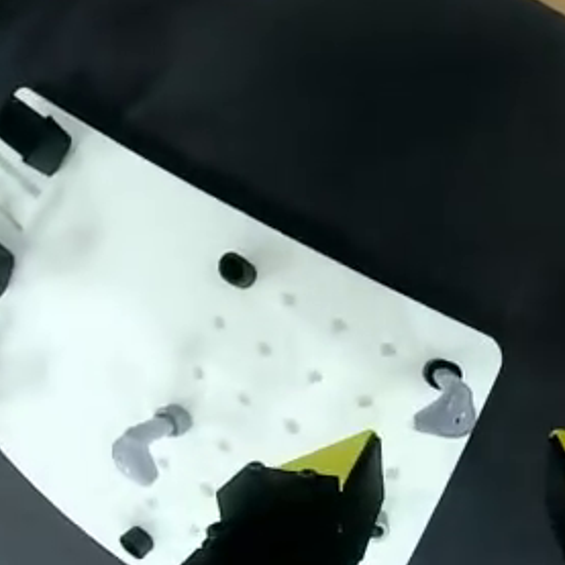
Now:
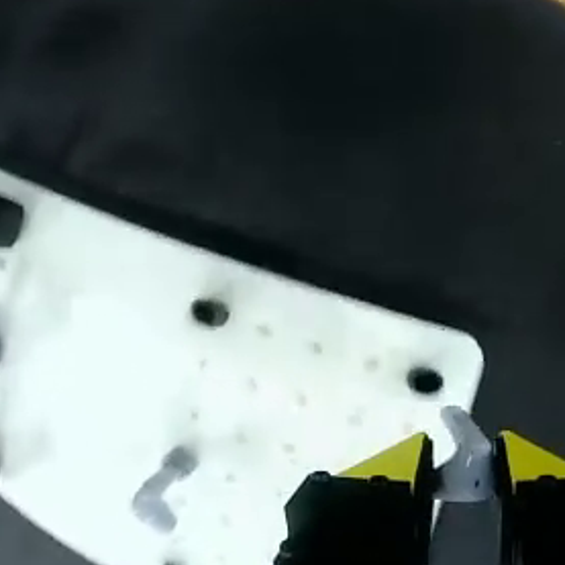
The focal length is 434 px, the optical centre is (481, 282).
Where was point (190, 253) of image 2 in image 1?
[227, 213]
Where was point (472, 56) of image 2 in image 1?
[523, 77]
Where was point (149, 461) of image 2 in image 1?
[141, 410]
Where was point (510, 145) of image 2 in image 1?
[551, 164]
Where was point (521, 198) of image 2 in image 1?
[555, 215]
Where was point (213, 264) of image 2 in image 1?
[248, 226]
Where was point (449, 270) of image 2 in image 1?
[478, 272]
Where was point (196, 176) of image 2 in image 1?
[246, 143]
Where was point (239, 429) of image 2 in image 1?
[242, 395]
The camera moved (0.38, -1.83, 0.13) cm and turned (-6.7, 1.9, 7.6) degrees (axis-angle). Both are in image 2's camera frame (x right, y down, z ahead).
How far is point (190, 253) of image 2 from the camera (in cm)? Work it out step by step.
Same point in image 1: (227, 213)
Lens distortion: too large to triangulate
Depth by eye: about 13.2 cm
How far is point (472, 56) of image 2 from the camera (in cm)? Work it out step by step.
Same point in image 1: (523, 77)
Lens distortion: too large to triangulate
Depth by eye: about 17.4 cm
